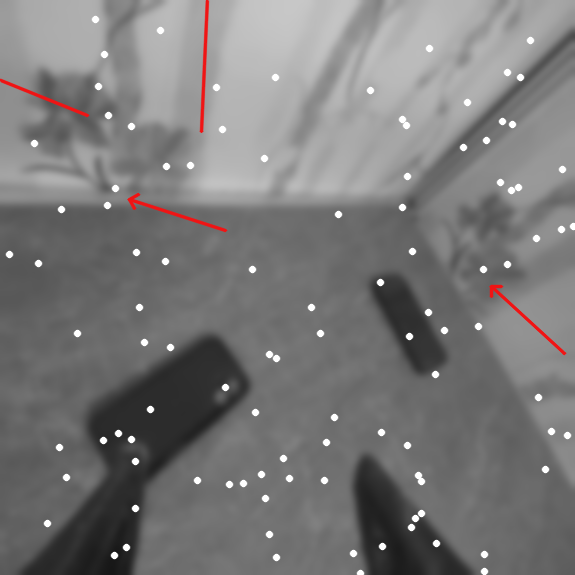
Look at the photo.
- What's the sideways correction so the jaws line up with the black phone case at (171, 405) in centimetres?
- left 7.5 centimetres
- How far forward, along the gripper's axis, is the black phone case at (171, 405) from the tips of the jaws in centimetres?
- around 17.2 centimetres
